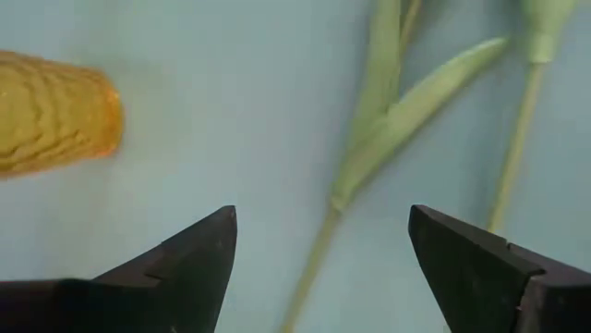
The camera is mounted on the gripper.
1. If you cut the photo vertically between the leaf @ (392, 129) and the yellow vase @ (60, 105), would the yellow vase @ (60, 105) be on the right-hand piece?
no
2. Which direction, right or left in the image, do you nudge the leaf @ (392, 129) to move it nearer the yellow vase @ (60, 105)?
left
